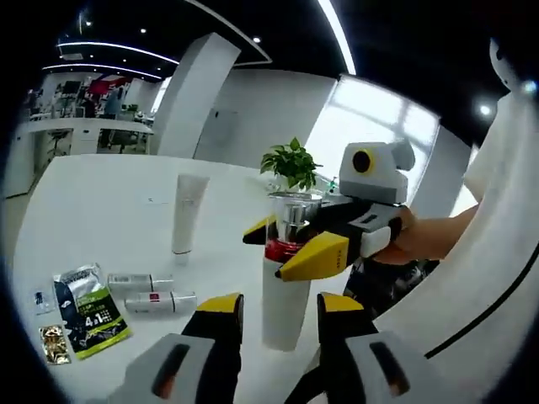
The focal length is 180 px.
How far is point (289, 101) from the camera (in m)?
2.482
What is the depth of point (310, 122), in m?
2.397
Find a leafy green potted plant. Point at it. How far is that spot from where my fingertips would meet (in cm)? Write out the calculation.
Where the fingertips would meet: at (274, 281), depth ~ 12.4 cm
Leafy green potted plant: at (291, 163), depth ~ 104.2 cm
Ahead = object depth - fingertip depth = 104.2 - 12.4 = 91.8 cm
Right of the fingertips ~ 8.9 cm
Down from the fingertips ~ -34.9 cm
Total distance = sqrt(ahead**2 + right**2 + down**2) = sqrt(91.8**2 + 8.9**2 + (-34.9)**2) = 98.6 cm
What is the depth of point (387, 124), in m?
1.933
